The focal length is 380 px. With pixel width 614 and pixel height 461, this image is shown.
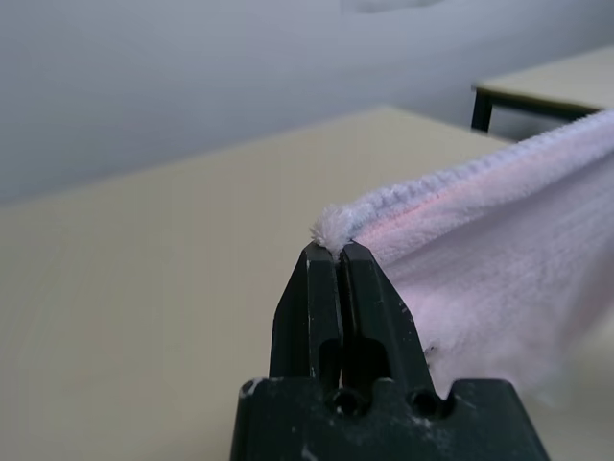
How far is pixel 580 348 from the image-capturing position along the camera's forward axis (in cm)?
38.0

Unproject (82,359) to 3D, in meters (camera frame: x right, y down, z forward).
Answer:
(-0.253, 0.146, 0.430)

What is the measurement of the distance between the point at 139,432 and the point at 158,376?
0.06 metres

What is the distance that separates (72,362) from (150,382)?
4.26 inches

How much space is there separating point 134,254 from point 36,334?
0.582 feet

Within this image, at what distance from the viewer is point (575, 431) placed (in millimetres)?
314

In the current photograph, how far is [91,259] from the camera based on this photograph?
1.985 ft

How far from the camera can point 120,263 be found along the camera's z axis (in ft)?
1.94

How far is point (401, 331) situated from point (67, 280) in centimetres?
61.0

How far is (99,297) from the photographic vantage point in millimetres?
523

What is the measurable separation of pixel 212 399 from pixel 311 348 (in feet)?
1.10

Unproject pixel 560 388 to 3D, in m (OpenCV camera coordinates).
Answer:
(0.234, 0.143, 0.343)

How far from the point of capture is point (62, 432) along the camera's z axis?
1.170 ft

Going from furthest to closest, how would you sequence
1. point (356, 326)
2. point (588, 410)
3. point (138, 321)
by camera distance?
point (138, 321)
point (588, 410)
point (356, 326)

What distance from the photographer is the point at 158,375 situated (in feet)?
1.32

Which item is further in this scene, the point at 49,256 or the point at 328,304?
the point at 49,256

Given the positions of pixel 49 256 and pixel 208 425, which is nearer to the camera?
pixel 208 425

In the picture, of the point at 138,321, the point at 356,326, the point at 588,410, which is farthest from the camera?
the point at 138,321

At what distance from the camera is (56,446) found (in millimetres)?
346

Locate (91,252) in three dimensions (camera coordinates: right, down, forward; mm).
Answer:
(-353, 33, 625)

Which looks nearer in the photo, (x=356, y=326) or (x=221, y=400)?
(x=356, y=326)

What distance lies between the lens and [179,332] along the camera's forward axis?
0.45 meters

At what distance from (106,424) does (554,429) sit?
40.3 cm
